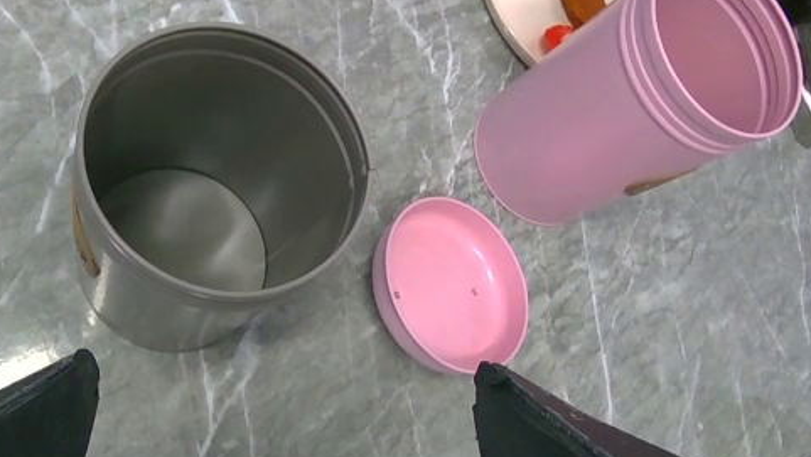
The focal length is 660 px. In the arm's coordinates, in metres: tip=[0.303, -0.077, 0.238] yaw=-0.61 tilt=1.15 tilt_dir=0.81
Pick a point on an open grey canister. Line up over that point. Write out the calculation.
Open grey canister: pixel (220, 189)
Going straight down, the gripper lands at: (166, 423)
Gap right in the picture ≈ 0.022 m
Gap up in the picture ≈ 0.136 m
Picture right, in the arm's axes = (cos(yaw), sin(yaw)) = (cos(-0.61), sin(-0.61)) = (0.820, -0.573)
Picture up, in the arm's axes = (-sin(yaw), cos(yaw)) = (0.573, 0.820)
Move = gap right × picture right + gap up × picture up = 0.022 × (0.820, -0.573) + 0.136 × (0.573, 0.820) = (0.096, 0.099) m
New position = tip + move = (0.303, -0.077) + (0.096, 0.099) = (0.399, 0.022) m
Distance to move = √(0.096² + 0.099²) = 0.138 m
Already lined up (within 0.02 m)? 0.138 ≥ 0.02, so no
